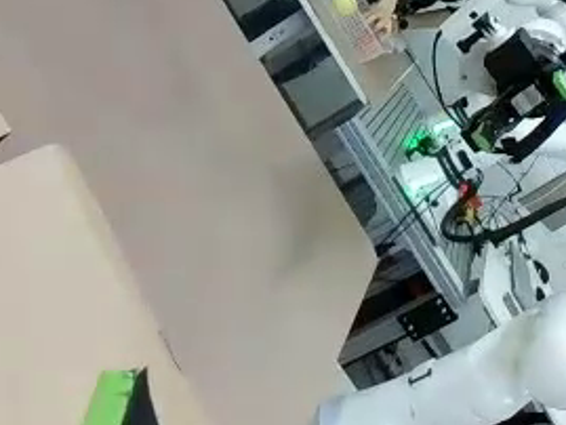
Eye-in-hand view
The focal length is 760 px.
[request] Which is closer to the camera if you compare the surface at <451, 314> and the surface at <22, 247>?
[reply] the surface at <22, 247>
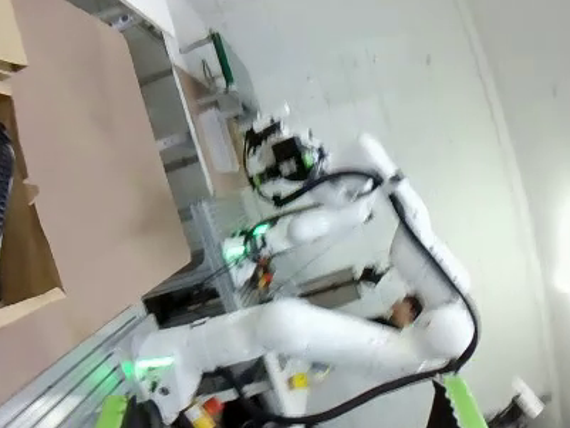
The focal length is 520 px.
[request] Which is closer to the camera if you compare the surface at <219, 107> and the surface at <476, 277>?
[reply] the surface at <219, 107>
